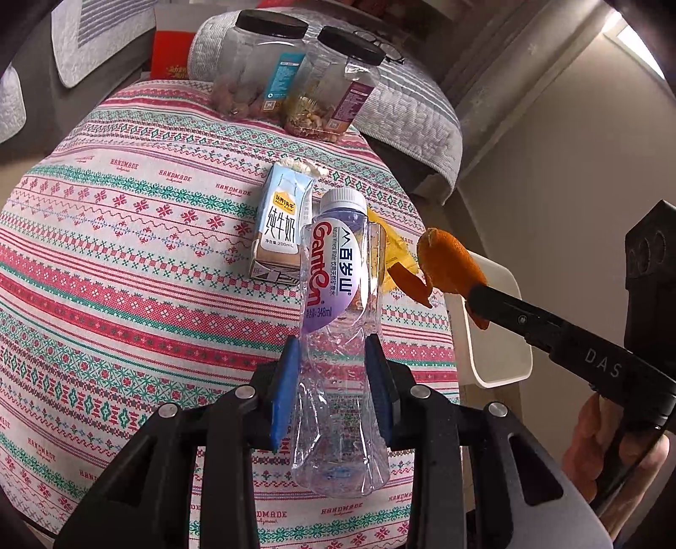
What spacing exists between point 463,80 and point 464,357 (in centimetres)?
68.9

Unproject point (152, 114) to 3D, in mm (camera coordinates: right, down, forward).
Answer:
(-247, -227, 239)

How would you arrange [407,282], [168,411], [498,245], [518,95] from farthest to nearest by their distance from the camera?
[498,245] > [518,95] > [407,282] > [168,411]

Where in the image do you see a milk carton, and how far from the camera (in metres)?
(279, 227), 0.230 metres

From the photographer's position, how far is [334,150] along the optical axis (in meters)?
0.345

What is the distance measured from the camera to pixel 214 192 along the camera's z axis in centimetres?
24.6

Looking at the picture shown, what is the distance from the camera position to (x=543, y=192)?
22.04 inches

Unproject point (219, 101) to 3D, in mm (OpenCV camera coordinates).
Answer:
(-159, -249, 277)

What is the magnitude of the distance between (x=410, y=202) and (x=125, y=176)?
0.386 metres

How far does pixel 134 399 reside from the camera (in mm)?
143

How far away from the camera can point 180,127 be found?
251mm

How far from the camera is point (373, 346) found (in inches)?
4.29

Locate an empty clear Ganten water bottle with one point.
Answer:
(339, 296)

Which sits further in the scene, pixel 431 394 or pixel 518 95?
pixel 518 95

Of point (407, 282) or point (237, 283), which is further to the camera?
point (237, 283)

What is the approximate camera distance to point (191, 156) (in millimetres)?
240

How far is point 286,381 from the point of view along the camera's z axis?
87mm

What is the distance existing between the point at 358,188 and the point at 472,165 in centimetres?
54.2

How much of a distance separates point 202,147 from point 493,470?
0.347 m
